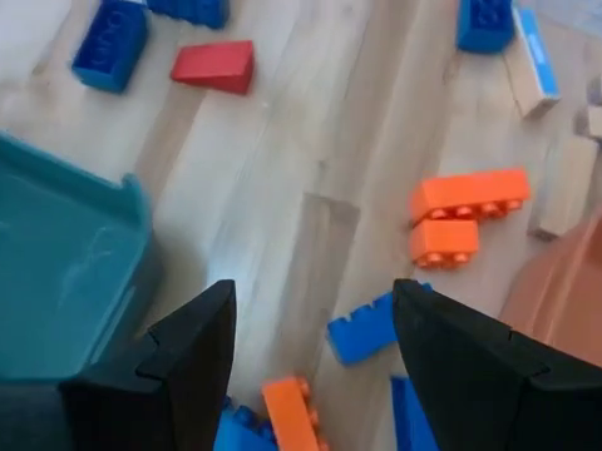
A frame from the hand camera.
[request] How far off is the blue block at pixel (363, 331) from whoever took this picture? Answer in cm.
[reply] Roughly 22.6 cm from the viewpoint.
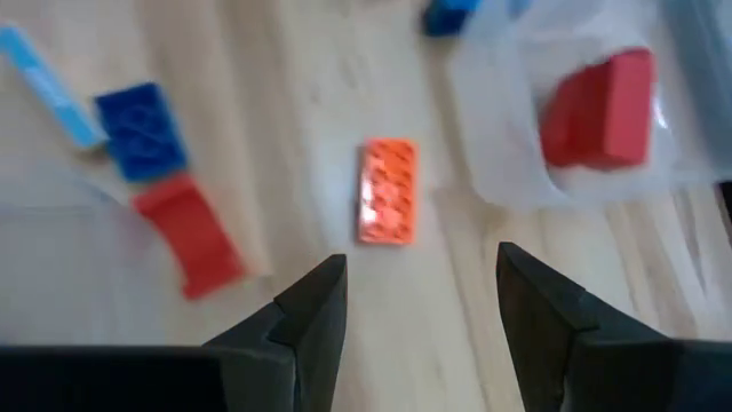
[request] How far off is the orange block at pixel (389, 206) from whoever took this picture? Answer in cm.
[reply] Roughly 22.3 cm from the viewpoint.
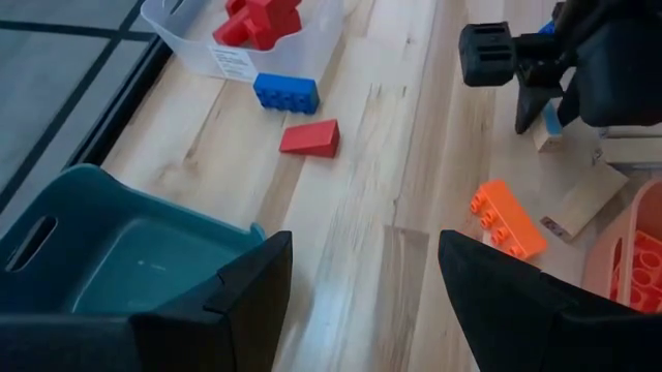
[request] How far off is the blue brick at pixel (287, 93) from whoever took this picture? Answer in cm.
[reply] Roughly 34.6 cm from the viewpoint.
